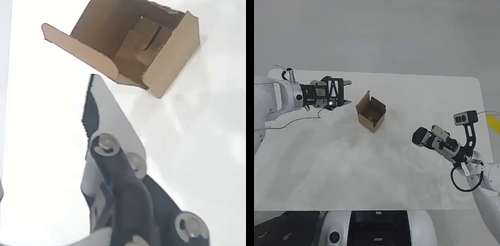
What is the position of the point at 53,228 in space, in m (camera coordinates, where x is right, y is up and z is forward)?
(-0.097, -0.152, 0.375)

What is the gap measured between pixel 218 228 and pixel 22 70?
1.090ft

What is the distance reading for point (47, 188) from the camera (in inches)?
14.98

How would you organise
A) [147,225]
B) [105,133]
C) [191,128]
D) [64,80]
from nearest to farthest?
[147,225], [105,133], [191,128], [64,80]

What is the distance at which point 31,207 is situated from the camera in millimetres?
386

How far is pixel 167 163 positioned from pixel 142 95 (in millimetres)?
86

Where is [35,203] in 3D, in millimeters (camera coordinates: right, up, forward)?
(-128, -123, 384)

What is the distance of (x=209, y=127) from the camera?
12.98 inches

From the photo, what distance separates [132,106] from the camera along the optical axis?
352 millimetres

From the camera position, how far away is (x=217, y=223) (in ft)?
1.063

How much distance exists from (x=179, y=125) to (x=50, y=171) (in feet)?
0.616

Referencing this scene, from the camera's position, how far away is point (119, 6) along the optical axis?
0.292 meters

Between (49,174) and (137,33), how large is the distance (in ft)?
0.768

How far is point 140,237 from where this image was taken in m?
0.074

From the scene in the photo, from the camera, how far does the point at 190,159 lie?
0.334 metres

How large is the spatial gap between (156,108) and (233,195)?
119 mm

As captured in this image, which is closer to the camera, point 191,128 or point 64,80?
point 191,128

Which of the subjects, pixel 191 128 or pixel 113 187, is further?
pixel 191 128

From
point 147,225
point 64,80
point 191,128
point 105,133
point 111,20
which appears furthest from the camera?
point 64,80

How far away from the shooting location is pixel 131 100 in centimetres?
35.3

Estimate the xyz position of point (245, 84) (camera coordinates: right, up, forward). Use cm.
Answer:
(12.9, 4.3, 32.2)

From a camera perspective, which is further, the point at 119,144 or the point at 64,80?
the point at 64,80

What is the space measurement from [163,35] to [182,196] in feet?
0.627
